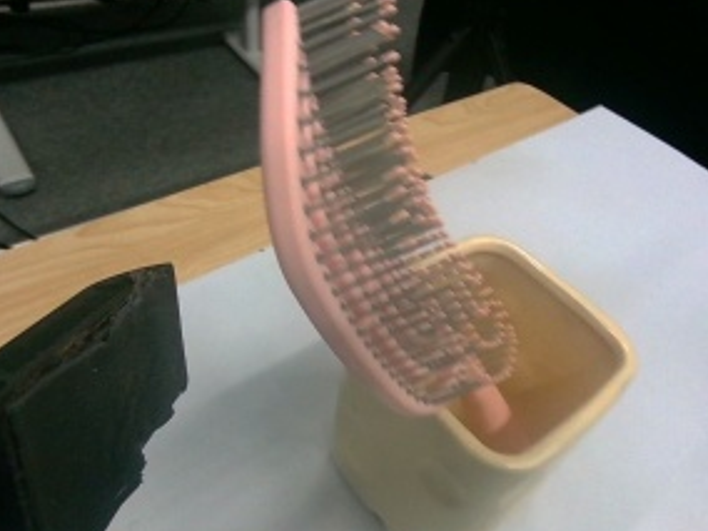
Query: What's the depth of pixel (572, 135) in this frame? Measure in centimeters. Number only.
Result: 49.1
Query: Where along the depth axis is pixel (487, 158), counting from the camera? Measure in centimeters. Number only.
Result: 45.0
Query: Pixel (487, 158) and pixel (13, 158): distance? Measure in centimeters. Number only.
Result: 119.5
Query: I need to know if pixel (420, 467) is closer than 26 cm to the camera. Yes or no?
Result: Yes
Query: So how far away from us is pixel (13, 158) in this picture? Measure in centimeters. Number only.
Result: 126.2
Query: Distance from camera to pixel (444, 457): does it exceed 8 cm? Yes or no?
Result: Yes
